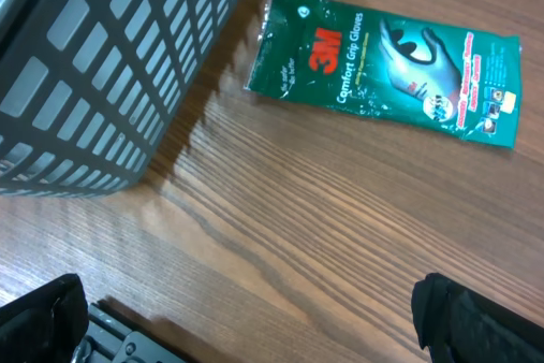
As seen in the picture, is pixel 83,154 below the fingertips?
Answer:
no
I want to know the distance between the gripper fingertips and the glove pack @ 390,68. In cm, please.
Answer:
35.4
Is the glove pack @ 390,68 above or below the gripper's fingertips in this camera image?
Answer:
above
